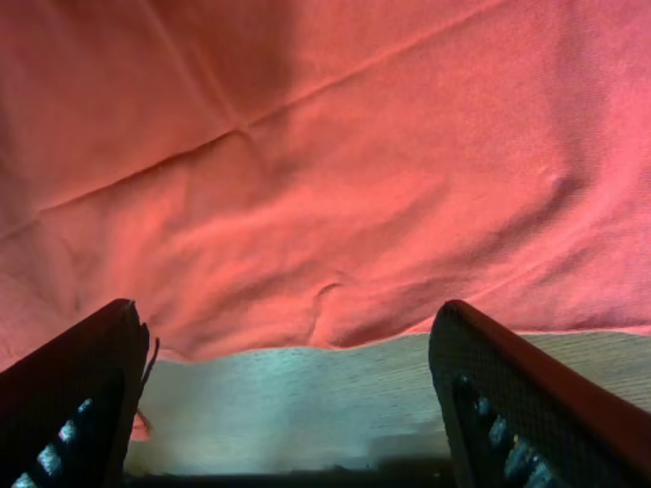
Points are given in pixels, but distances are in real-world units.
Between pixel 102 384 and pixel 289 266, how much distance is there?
0.15 m

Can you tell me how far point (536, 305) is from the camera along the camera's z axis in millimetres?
195

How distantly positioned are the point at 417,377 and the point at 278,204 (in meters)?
0.13

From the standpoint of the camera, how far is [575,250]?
0.18 m

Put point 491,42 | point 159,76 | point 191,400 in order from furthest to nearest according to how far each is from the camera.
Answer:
point 191,400 → point 159,76 → point 491,42

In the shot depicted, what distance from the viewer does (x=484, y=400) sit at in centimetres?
8.3

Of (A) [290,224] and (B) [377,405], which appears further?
(B) [377,405]

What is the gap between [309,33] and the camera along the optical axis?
0.17m

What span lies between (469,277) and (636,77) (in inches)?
3.62

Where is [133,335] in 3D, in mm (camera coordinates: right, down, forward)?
(-42, 20, 92)

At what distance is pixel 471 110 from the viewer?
164 millimetres

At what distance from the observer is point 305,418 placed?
0.31m

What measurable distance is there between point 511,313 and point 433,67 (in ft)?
0.36

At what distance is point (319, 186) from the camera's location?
200mm

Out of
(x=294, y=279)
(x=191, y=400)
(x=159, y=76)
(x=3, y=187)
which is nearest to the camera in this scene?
(x=159, y=76)

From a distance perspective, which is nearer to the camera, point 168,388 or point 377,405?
point 377,405

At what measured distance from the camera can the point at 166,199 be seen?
23.6 cm

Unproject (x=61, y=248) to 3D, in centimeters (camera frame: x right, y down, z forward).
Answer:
(-18.4, 0.3, 29.1)

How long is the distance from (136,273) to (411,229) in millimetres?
181

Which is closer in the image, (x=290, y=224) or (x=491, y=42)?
(x=491, y=42)

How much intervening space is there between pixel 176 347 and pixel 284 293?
11.4 cm

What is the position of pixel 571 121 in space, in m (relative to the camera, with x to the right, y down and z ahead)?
(0.083, -0.042, 0.157)

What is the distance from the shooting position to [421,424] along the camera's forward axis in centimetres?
27.5
